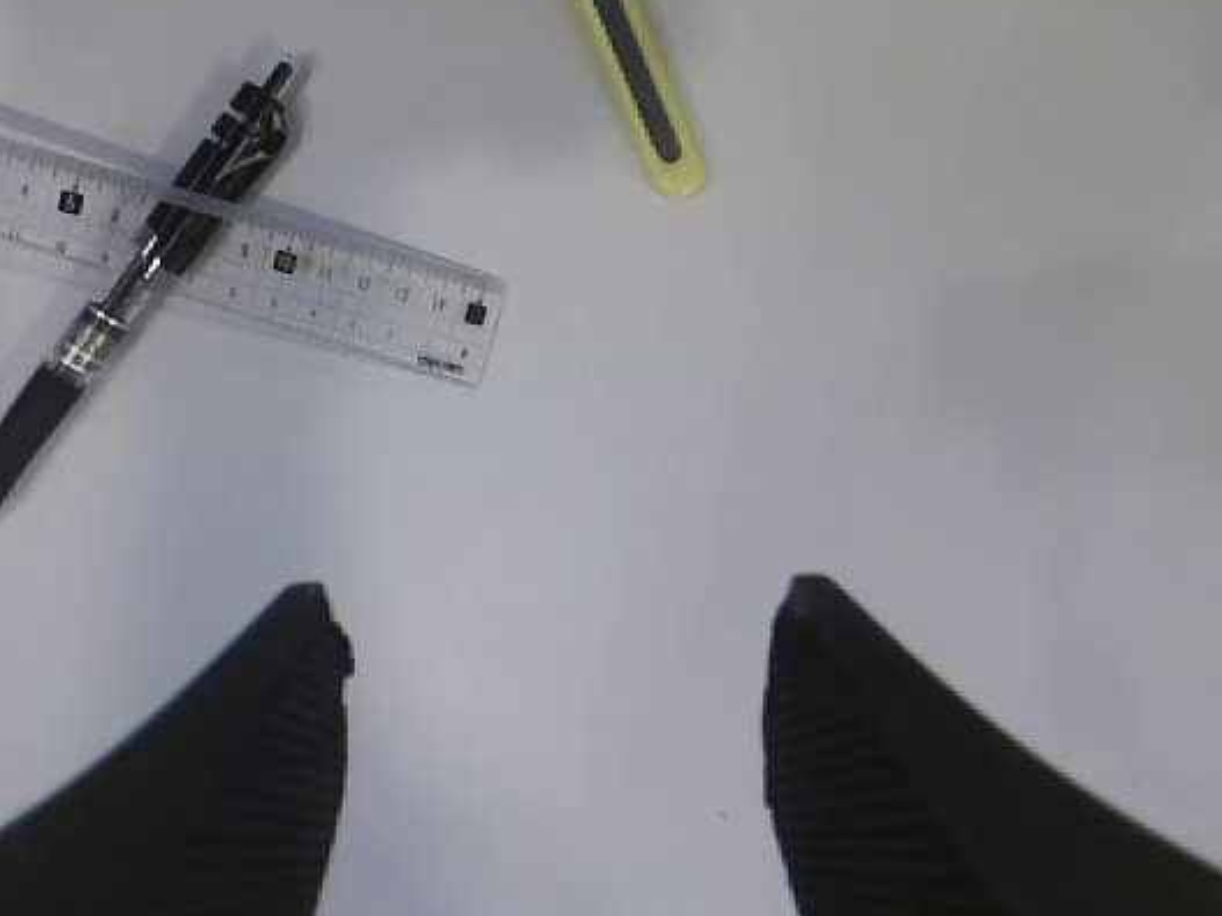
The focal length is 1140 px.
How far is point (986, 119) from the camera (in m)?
0.312
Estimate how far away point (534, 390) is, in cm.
30.2
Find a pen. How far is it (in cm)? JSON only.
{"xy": [244, 144], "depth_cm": 27.8}
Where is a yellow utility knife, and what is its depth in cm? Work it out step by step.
Pixel: (611, 5)
Edges: (589, 35), (646, 11)
Size in pixels = √((646 - 589)² + (35 - 11)²) = 62 px
Actual size ≈ 1.6 cm
Distance = focal length × actual size / size in pixels = 1140 × 1.6 / 62 = 29.4 cm
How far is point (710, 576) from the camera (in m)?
0.313
